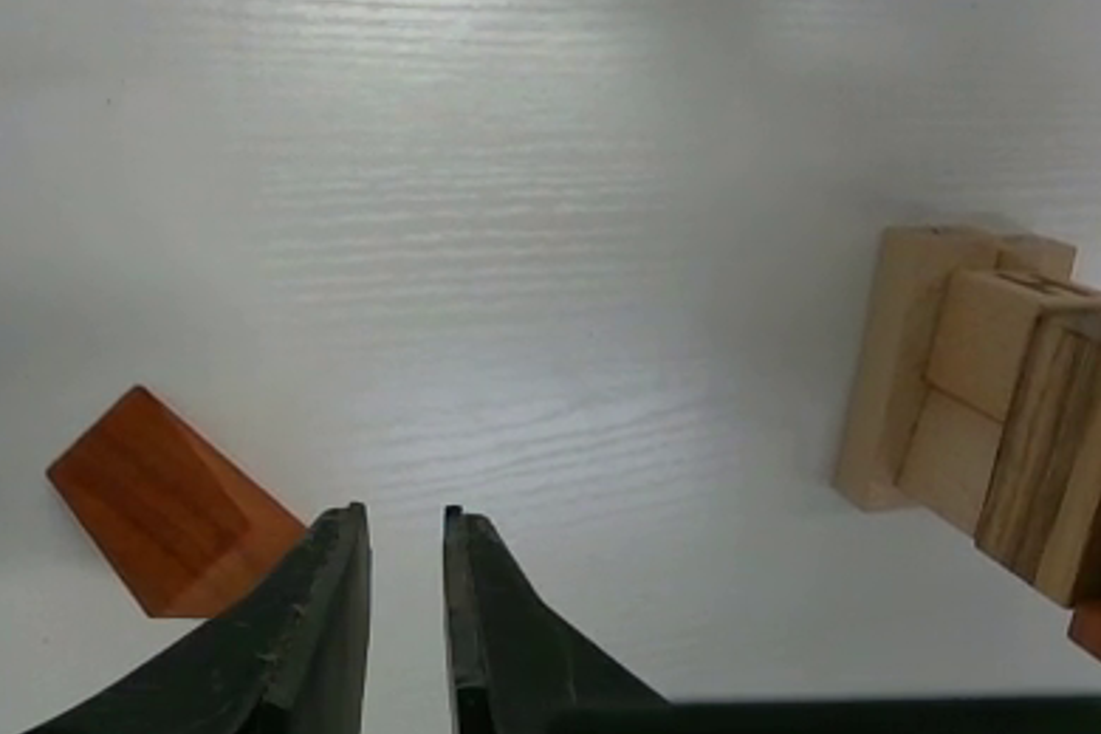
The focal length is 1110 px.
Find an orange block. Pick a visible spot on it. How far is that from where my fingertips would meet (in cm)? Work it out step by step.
Where the fingertips would meet: at (400, 532), depth ≈ 14.9 cm
Orange block: at (179, 520), depth ≈ 23.2 cm
Ahead = object depth - fingertip depth = 23.2 - 14.9 = 8.3 cm
Right of the fingertips ≈ -5.0 cm
Down from the fingertips ≈ 0.8 cm
Straight-line distance = √(ahead² + right² + down²) = √(8.3² + (-5.0)² + 0.8²) = 9.7 cm
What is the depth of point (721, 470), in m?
0.293
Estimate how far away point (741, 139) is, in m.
0.259
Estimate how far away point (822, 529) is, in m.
0.310
